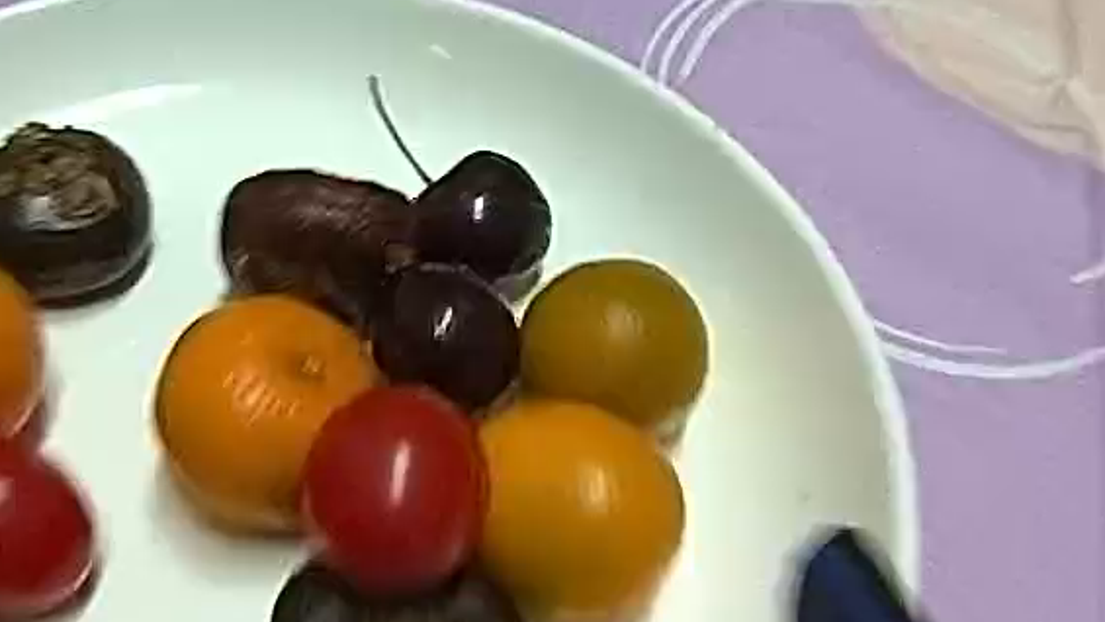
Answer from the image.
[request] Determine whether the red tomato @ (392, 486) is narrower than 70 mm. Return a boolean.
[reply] True
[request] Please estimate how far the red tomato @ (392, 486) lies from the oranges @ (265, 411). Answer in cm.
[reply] Approx. 3.1 cm
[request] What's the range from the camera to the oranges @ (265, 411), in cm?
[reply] Approx. 19.6 cm
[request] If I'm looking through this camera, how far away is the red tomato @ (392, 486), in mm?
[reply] Approx. 174 mm
